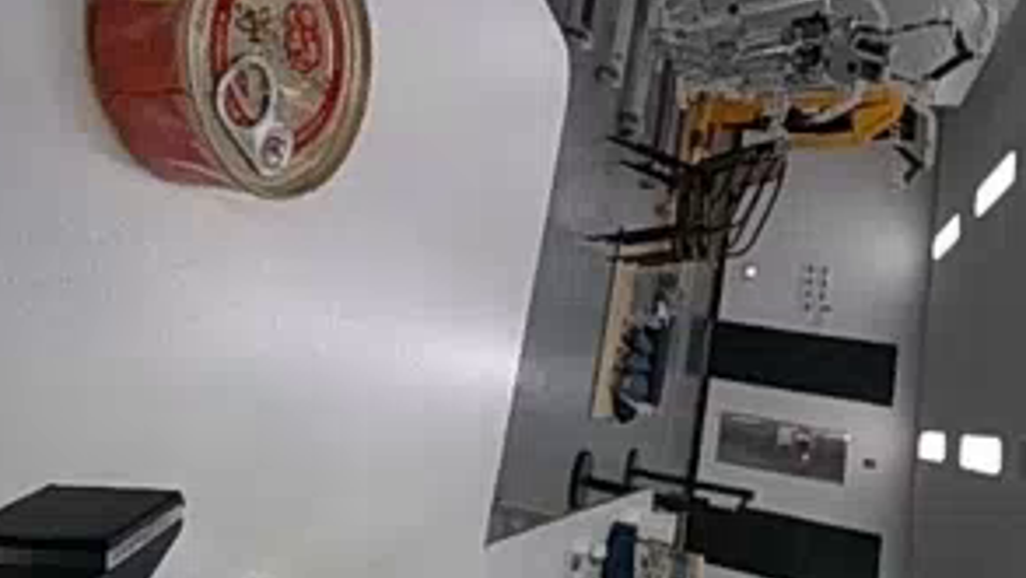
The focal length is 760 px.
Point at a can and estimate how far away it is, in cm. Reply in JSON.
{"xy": [229, 50], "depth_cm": 18.6}
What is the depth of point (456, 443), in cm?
42.7
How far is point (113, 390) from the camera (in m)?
0.21
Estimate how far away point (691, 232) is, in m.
3.69
